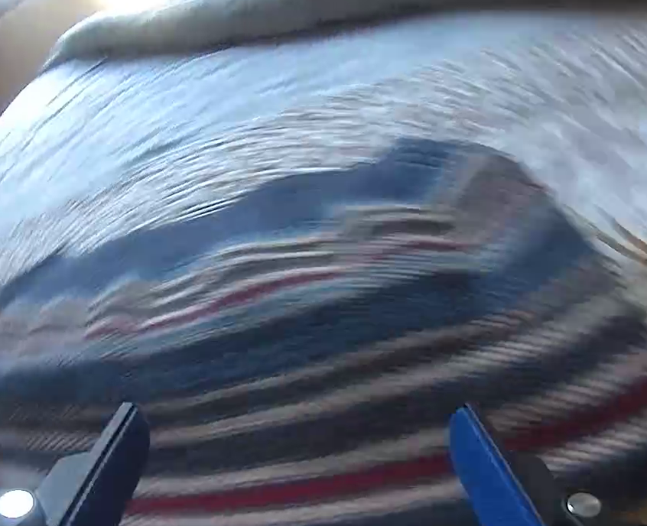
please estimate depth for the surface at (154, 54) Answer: approx. 35.0 in
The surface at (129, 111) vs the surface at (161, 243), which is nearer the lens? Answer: the surface at (161, 243)
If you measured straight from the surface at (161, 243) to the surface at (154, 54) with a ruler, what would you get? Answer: approx. 28.3 in
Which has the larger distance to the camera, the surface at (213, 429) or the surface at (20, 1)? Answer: the surface at (20, 1)
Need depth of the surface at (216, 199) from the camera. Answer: approx. 15.3 in
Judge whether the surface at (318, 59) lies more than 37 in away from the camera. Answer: no
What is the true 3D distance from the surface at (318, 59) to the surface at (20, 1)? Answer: approx. 68.8 in
